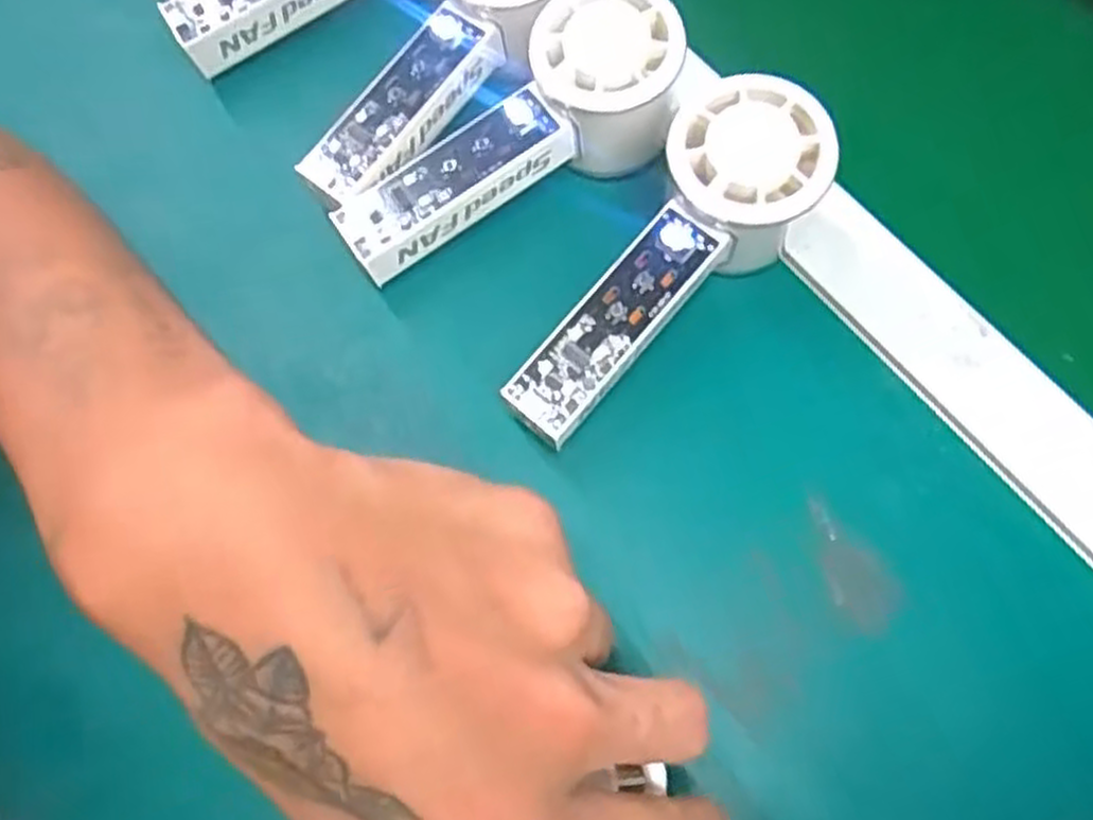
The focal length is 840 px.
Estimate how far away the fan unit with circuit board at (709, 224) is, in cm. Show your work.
Edges: (802, 87), (544, 443)
Real size ≈ 16.4 cm
Size in the image = √((802 − 544)² + (443 − 87)²) = 440 px
Depth = focal length × real size / size in the image = 840 × 16.4 / 440 = 31.3 cm
